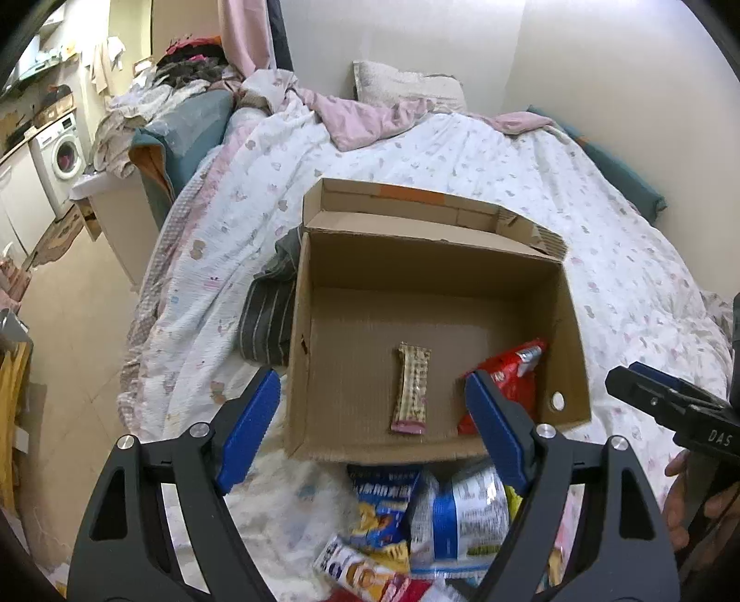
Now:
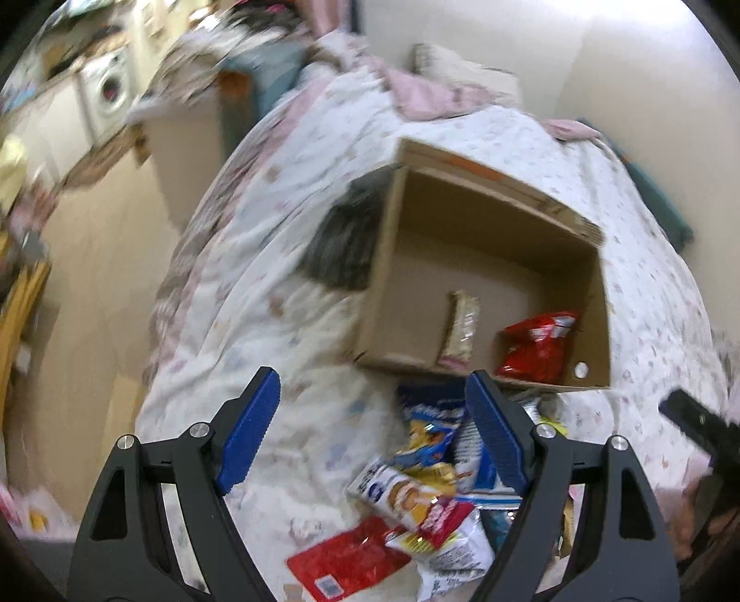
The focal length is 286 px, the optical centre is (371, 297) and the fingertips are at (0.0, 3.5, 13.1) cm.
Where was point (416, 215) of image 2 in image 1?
[340, 271]
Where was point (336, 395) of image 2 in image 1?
[283, 482]
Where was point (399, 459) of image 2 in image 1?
[354, 539]
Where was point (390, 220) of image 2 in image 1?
[300, 292]
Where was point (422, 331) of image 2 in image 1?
[367, 399]
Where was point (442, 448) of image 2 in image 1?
[391, 531]
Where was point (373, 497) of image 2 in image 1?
[334, 575]
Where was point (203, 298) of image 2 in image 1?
[153, 391]
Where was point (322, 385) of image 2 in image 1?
[268, 474]
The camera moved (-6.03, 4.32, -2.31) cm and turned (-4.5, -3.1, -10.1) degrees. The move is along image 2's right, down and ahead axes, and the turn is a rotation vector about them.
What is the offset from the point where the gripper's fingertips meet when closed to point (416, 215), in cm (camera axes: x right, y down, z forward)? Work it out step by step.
In image 1: (340, 271)
Lens distortion: small
With the camera's turn undone = (340, 271) rotated by (4.5, 3.1, 10.1) degrees = (362, 245)
Parallax in x = 362 - 416 = -54 px
Pixels from centre = 362 - 371 = -9 px
Depth = (focal length * move right - pixels from centre * move ahead) / parallax = (286 * (-6.03) - (-9) * (-2.31)) / (-54) = (-1724.58 - 20.79) / (-54) = -1745.37 / (-54) = 32.3 cm
Right of the camera ~ 5.2 cm
Down from the camera ~ -9.6 cm
From the fingertips = (right, down, depth) - fingertips = (5.2, -9.6, 32.3) - (0.0, 3.5, 13.1) = (5.2, -13.1, 19.2) cm
Between the fingers? no
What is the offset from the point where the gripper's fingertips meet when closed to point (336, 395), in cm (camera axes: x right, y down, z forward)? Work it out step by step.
In image 1: (283, 482)
Lens distortion: too large to triangulate
Depth by eye ~ 24.7 cm
Right of the camera ~ -3.2 cm
Down from the camera ~ 8.9 cm
From the fingertips = (right, down, depth) - fingertips = (-3.2, 8.9, 24.7) - (0.0, 3.5, 13.1) = (-3.2, 5.4, 11.6) cm
Between the fingers? no
